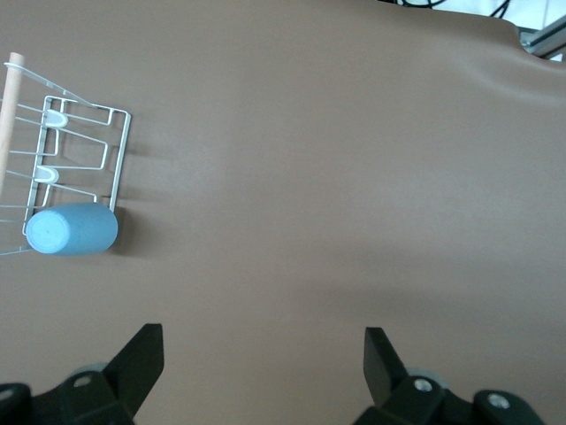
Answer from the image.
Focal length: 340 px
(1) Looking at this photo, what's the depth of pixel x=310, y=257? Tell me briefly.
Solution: About 584 mm from the camera.
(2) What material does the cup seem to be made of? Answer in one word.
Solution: Plastic
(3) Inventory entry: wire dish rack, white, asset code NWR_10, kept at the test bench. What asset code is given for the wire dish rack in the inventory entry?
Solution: The asset code given is NWR_10.
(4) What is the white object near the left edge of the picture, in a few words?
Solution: A white wire rack
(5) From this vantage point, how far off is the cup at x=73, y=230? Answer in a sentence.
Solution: I'd estimate 416 mm.
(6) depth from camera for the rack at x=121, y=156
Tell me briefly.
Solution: About 558 mm from the camera.
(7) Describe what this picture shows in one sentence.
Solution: Two black gripper fingers reach in from the bottom over a smooth beige-brown surface, with a light blue cup and a white wire rack at the left.
